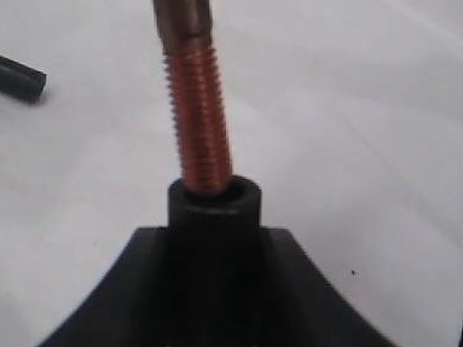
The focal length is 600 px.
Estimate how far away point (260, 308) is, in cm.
10.6
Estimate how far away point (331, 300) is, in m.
0.09
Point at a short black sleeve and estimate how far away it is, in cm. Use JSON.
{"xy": [214, 296], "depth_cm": 10.5}
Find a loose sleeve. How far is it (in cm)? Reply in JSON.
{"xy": [11, 76], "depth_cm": 32.7}
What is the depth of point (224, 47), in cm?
47.3
